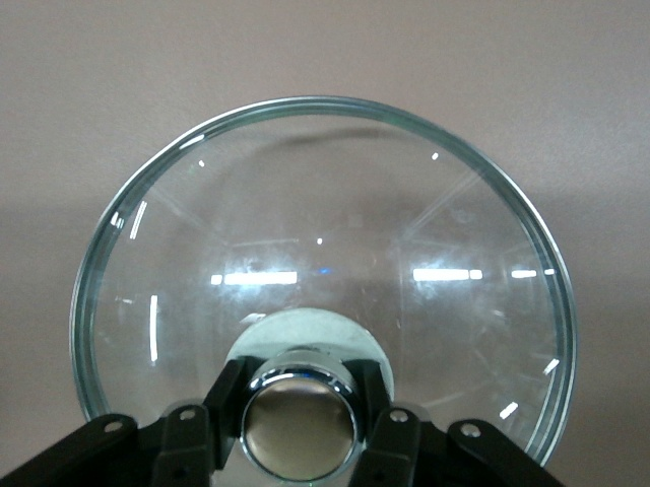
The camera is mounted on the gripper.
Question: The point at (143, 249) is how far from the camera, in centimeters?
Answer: The depth is 22.9 cm.

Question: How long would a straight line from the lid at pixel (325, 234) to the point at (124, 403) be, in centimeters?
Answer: Approximately 15.0 cm.

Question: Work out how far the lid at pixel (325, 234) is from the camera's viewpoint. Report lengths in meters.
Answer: Roughly 0.233 m from the viewpoint.

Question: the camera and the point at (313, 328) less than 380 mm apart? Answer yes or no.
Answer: Yes.

